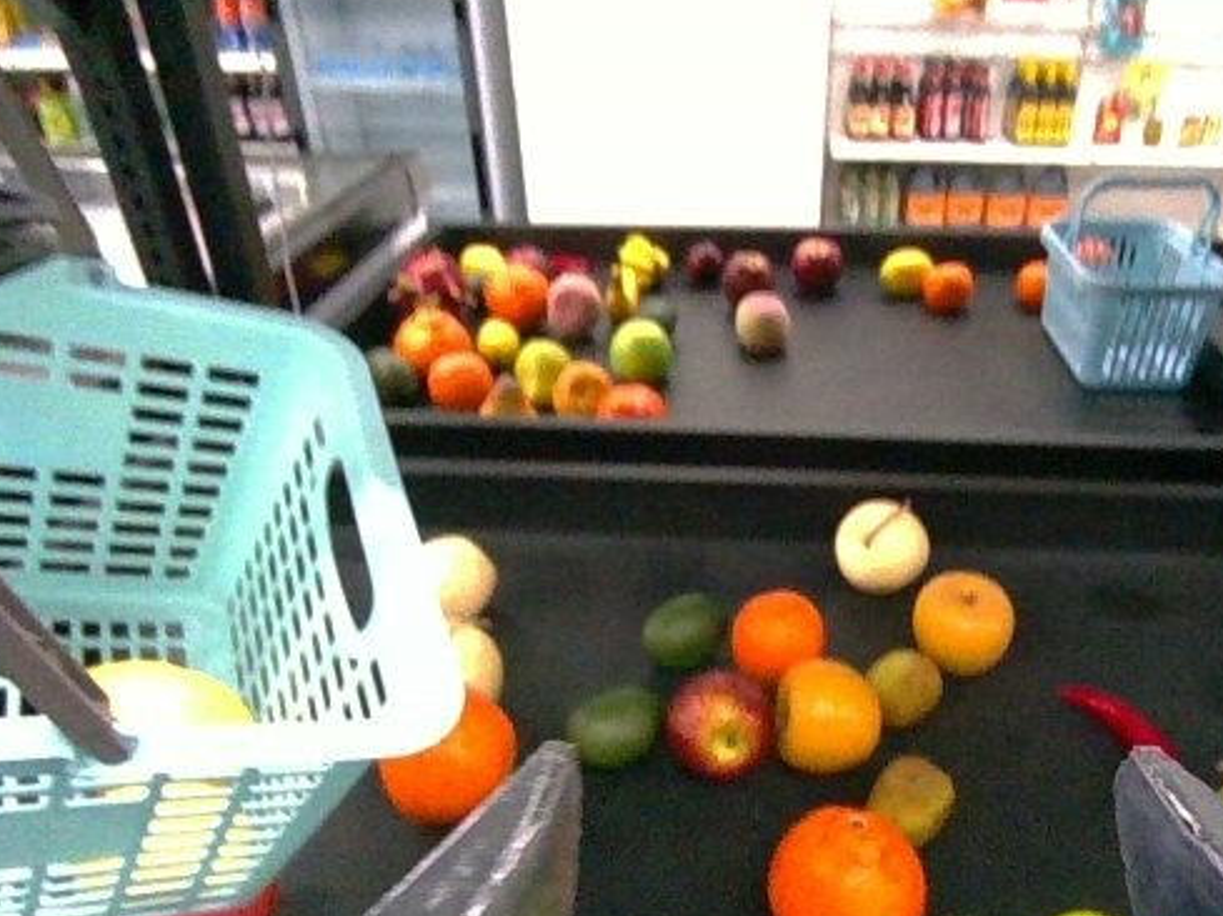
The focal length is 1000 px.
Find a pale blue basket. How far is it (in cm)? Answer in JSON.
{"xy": [156, 439], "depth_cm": 53.0}
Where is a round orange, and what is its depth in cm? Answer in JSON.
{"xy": [846, 882], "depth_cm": 59.7}
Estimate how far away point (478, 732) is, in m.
0.685
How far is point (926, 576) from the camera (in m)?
0.976
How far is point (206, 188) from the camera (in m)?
0.903
